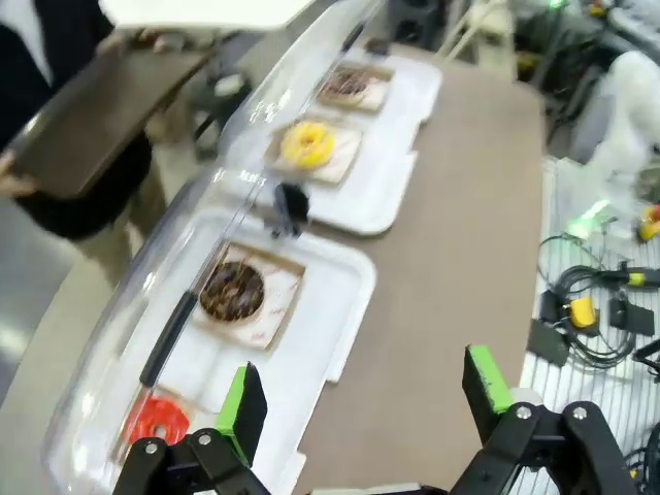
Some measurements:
From the camera, how far is the chocolate donut located at (232, 290)?
0.496 m.
Which is at less depth: the point at (109, 342) or the point at (392, 301)?
The point at (109, 342).
I need to know which of the point at (30, 249) and the point at (132, 430) is farther from the camera.
The point at (30, 249).
